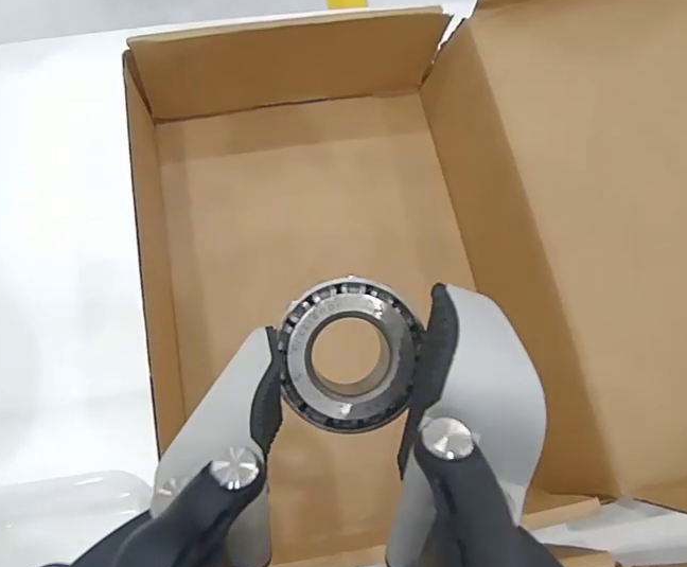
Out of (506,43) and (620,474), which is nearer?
(620,474)

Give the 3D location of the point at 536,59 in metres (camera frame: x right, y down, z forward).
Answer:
(0.116, -0.136, 0.317)

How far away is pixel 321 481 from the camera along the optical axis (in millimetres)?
291

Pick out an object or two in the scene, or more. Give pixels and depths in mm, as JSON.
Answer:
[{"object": "tapered roller bearing", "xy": [348, 408], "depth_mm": 128}, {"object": "open cardboard box", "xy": [256, 216], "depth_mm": 348}]

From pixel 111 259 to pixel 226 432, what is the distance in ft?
0.916

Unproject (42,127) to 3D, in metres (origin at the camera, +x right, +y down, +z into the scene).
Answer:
(-0.222, -0.115, 0.370)

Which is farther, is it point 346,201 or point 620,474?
point 346,201

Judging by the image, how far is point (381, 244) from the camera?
0.347 m

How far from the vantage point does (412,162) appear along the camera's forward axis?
1.216 feet

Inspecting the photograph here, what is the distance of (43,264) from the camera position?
332 millimetres

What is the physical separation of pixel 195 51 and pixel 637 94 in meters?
0.265

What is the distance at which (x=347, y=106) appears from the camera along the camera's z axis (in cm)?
38.4

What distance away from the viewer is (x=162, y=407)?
251 millimetres

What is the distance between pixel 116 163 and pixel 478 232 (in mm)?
256

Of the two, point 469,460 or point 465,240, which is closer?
point 469,460

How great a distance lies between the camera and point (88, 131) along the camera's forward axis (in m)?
0.370

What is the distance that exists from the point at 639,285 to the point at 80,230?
34.5 centimetres

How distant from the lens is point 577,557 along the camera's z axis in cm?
22.6
